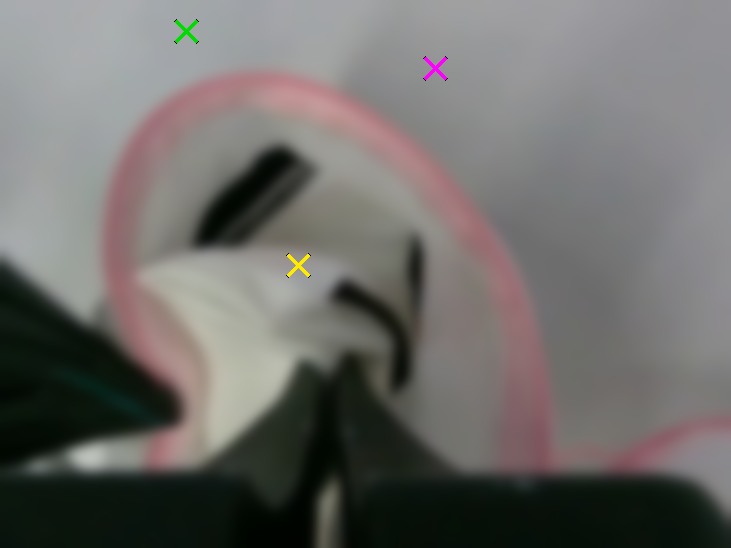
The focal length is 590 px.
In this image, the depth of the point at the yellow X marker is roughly 146 millimeters.
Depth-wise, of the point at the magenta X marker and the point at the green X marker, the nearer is the point at the magenta X marker.
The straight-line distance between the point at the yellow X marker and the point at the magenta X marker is 143 millimeters.
